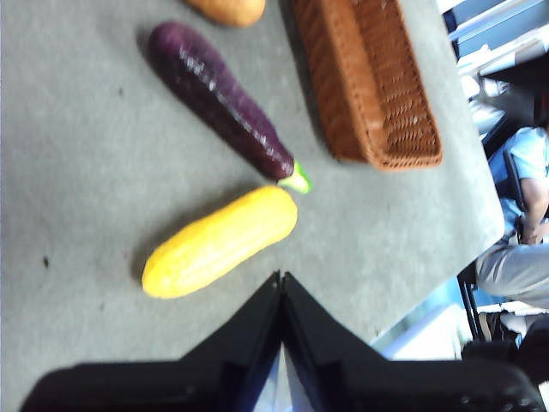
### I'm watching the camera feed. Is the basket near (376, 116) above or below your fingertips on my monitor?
Above.

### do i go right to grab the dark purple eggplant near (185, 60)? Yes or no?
No.

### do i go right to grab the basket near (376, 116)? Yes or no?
Yes.

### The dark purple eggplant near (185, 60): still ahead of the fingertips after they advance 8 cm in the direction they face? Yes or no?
Yes.

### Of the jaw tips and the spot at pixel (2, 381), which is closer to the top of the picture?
The jaw tips.

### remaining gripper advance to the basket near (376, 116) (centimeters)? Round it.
Approx. 40 cm.

